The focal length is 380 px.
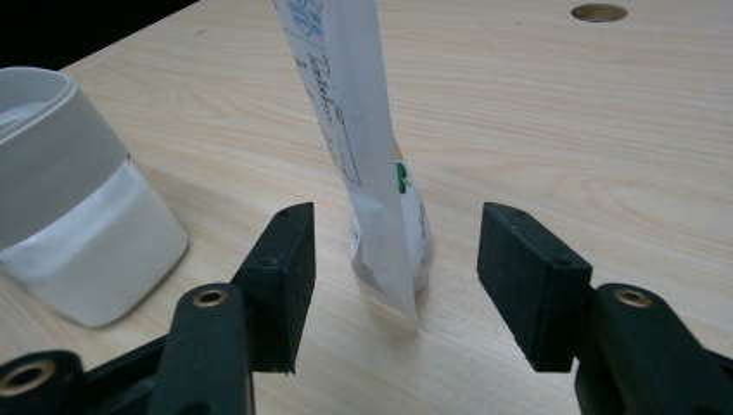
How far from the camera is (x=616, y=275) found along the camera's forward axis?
0.573 ft

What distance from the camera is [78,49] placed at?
0.53 metres

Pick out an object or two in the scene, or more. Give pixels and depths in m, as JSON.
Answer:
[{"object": "pouch", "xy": [363, 156], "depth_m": 0.099}, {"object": "container", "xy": [78, 225], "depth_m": 0.160}]

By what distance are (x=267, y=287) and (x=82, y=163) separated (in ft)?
0.43

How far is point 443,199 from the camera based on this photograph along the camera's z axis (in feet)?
0.73

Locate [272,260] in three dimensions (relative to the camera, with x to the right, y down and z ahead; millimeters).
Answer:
(-18, 10, 73)

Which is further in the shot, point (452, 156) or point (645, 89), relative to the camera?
point (645, 89)

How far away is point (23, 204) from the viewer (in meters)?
0.14

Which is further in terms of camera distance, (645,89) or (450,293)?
(645,89)

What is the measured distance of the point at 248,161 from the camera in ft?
0.90

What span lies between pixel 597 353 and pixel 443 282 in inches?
4.64

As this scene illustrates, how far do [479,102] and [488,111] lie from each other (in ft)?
0.04

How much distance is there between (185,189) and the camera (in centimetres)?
26.1

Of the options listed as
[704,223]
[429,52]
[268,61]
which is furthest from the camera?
[268,61]

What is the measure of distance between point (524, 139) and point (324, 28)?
0.20m

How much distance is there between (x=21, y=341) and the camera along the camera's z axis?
19.2 cm

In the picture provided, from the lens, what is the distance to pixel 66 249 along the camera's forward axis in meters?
0.16

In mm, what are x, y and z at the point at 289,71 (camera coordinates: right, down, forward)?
(-75, -132, 367)
